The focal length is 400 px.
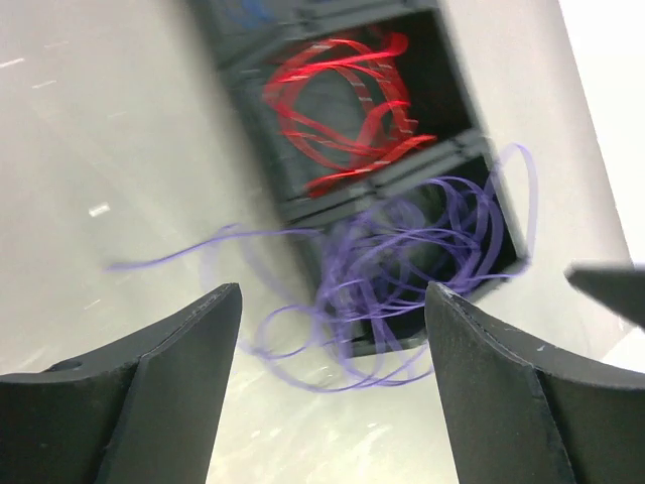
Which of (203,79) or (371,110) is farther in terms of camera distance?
(371,110)

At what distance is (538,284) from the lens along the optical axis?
470 mm

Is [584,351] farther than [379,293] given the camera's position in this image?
Yes

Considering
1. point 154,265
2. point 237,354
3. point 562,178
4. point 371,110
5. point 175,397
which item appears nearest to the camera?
point 175,397

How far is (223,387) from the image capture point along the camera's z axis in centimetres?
12.9

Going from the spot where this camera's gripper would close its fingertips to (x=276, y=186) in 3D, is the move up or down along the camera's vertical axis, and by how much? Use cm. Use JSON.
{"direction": "up", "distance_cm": 6.2}

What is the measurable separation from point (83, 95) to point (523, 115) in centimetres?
45.0

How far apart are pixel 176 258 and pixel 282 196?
0.093m

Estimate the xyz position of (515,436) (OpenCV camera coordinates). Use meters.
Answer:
(0.036, 0.037, 0.074)

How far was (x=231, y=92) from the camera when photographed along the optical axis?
28.5cm

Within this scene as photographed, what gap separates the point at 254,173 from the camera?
1.057 feet

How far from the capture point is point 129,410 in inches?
2.77

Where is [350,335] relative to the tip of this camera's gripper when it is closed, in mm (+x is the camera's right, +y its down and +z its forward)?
(17, 54, 164)

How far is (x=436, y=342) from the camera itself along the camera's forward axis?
5.13 inches

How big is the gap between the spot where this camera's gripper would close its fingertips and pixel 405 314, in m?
0.181

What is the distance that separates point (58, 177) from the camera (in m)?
0.264

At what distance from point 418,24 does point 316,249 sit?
7.98 inches

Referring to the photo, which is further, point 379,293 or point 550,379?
point 379,293

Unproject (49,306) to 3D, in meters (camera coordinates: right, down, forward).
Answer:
(-0.186, 0.042, 0.261)

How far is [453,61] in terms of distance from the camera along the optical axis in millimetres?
316

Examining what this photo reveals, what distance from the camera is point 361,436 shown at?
1.188ft

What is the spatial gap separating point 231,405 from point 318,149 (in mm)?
224

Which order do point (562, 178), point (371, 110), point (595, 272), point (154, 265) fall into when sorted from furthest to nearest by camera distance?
point (562, 178), point (371, 110), point (154, 265), point (595, 272)

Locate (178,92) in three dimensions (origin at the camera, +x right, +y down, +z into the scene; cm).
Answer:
(-11.3, -11.4, 29.7)

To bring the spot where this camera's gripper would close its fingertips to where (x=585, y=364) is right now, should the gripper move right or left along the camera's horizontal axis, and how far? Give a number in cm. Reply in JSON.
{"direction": "right", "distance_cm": 4.8}

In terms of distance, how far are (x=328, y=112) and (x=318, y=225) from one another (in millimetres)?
119

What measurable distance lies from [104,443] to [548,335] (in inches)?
20.46
